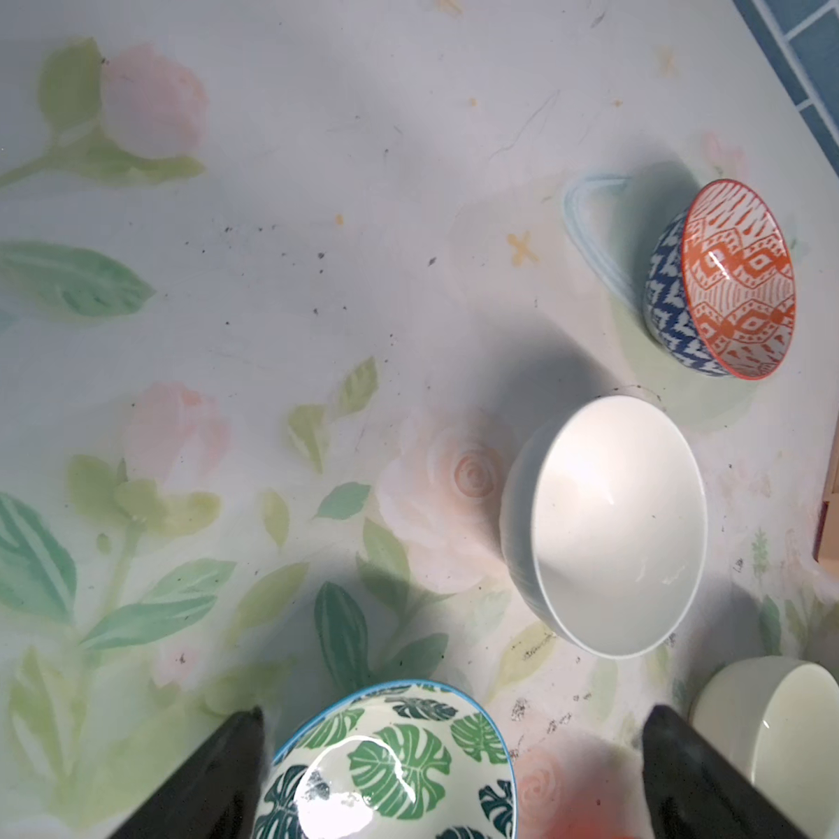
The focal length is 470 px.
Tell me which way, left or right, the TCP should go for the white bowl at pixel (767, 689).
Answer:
right
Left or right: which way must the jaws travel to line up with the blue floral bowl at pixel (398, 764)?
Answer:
left
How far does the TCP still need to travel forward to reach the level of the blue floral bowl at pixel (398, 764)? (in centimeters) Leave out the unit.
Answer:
7.6
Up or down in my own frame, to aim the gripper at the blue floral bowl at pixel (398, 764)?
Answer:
down
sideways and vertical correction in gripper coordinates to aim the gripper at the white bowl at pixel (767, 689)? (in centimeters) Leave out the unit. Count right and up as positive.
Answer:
[19.6, -16.8]
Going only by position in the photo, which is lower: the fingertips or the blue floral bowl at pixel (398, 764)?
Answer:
the blue floral bowl at pixel (398, 764)
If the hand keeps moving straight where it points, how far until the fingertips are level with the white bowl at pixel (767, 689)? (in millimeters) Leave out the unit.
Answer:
134
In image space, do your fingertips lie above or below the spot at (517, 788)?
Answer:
above
